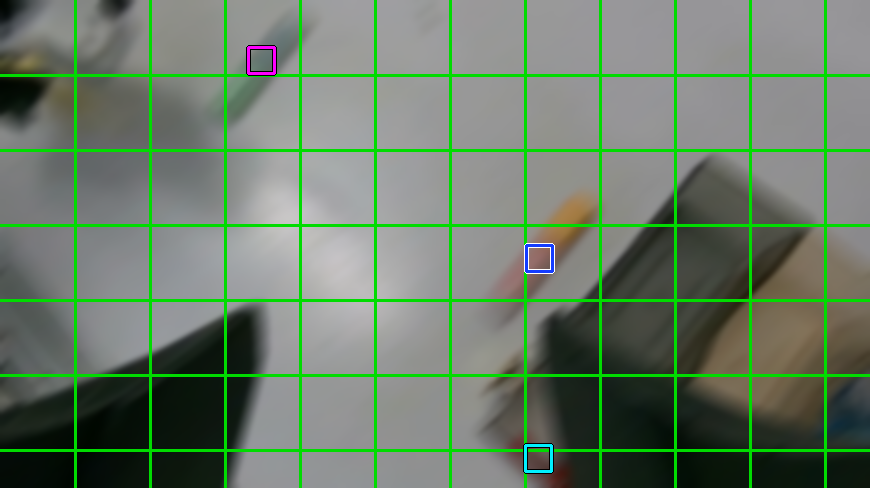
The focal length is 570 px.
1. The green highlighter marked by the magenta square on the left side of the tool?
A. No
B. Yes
B. Yes
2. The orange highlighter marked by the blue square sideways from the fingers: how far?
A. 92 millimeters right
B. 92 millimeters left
A. 92 millimeters right
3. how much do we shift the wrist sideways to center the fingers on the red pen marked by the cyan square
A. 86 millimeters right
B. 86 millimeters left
A. 86 millimeters right
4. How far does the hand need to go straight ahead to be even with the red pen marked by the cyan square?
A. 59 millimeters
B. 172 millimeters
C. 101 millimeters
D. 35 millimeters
A. 59 millimeters
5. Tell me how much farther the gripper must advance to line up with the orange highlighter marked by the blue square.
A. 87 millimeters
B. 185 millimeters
B. 185 millimeters
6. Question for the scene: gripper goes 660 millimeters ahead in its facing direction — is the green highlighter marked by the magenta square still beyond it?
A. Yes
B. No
B. No
